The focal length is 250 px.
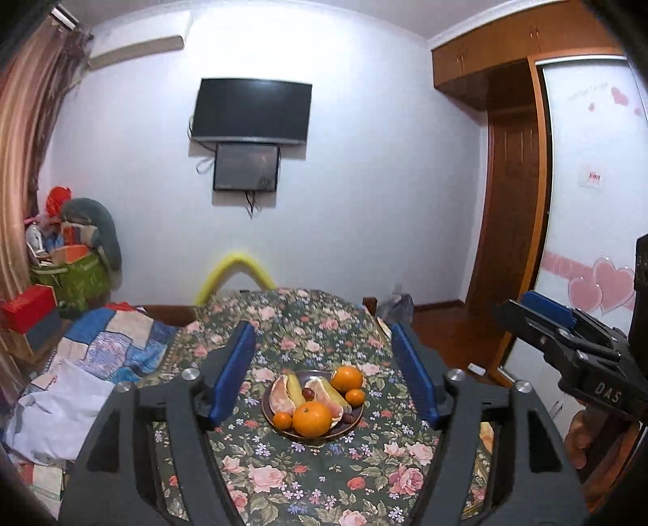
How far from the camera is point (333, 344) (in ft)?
2.22

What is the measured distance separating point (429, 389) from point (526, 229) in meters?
2.23

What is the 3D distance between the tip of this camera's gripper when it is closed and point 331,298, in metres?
0.80

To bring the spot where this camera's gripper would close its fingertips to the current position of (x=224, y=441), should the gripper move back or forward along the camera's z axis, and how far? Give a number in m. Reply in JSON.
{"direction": "forward", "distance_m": 0.176}

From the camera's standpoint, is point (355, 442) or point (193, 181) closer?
point (355, 442)

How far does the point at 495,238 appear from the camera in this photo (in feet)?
6.20

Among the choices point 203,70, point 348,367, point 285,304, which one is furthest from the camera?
point 203,70

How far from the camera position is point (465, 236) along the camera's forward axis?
214.8cm

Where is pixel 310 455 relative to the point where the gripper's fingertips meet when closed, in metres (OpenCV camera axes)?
(-0.023, 0.283, 0.186)

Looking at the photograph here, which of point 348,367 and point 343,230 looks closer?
point 348,367

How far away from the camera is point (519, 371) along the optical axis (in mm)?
1037

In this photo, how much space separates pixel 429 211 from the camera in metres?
1.93

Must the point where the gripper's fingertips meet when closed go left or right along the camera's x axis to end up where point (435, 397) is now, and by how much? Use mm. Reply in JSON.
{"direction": "right", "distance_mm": 40}

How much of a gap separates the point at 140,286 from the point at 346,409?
167.8 cm

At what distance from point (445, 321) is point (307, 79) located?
7.538 feet

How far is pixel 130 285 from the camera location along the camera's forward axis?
1.38 meters

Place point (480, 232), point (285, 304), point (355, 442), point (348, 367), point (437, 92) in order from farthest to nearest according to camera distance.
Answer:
point (480, 232) > point (437, 92) > point (285, 304) > point (348, 367) > point (355, 442)

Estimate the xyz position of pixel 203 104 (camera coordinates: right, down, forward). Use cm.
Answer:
(-74.5, -96.0, 117.1)

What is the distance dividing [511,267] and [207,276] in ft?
7.93

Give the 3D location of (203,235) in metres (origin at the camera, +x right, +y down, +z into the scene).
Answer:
(-0.779, -0.165, 1.471)

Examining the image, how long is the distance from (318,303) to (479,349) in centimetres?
155.2

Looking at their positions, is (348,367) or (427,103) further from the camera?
(427,103)

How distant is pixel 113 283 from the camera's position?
4.330ft

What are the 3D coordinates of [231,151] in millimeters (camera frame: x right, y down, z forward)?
(-560, -658, 1312)

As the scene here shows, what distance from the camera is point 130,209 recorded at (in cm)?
125.2

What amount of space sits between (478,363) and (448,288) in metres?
0.96

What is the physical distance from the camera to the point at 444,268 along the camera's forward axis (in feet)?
7.12
